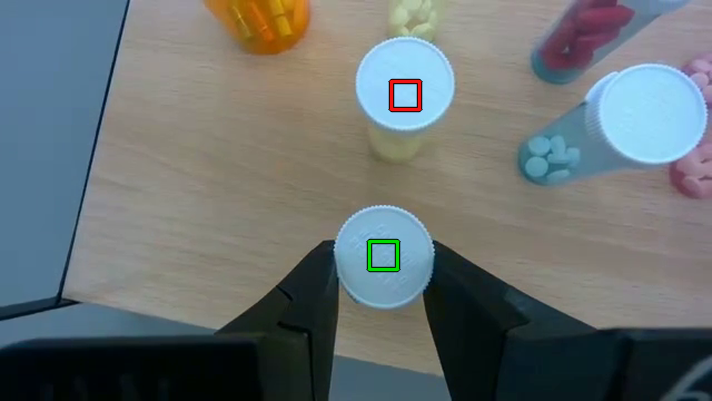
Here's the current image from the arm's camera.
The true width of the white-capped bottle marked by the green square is 26 mm.
